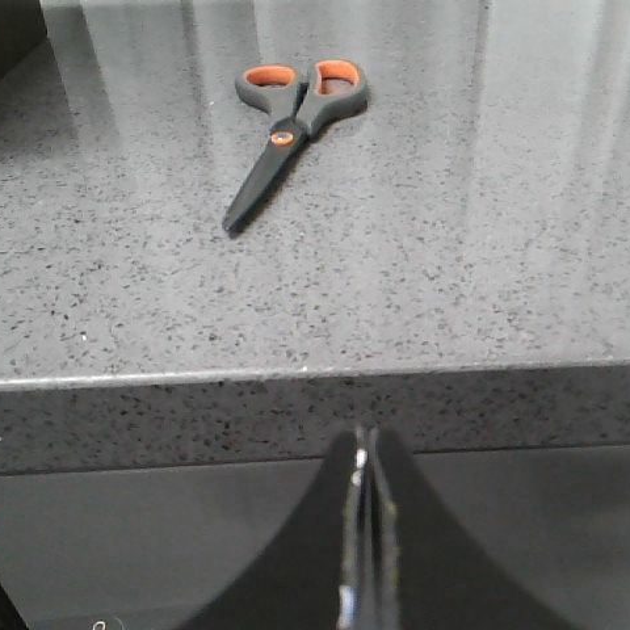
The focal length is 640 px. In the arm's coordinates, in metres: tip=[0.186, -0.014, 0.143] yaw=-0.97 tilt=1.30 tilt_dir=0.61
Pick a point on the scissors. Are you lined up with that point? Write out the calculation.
Scissors: pixel (301, 104)
Where the gripper would land if lowered straight down: (376, 597)
Error right in the image ≈ -0.032 m
Error up in the image ≈ 0.269 m
Image right, in the arm's axes = (cos(yaw), sin(yaw)) = (cos(-0.97), sin(-0.97)) = (0.565, -0.825)
Image up, in the arm's axes = (-sin(yaw), cos(yaw)) = (0.825, 0.565)
Move = error right * image right + error up * image up = -0.032 * (0.565, -0.825) + 0.269 * (0.825, 0.565) = (0.204, 0.178) m
Goal = tip + move = (0.186, -0.014) + (0.204, 0.178) = (0.390, 0.164) m
Length of the move = sqrt(0.204^2 + 0.178^2) = 0.271 m
Lined up (within 0.02 m)? 0.271 >= 0.02, so no
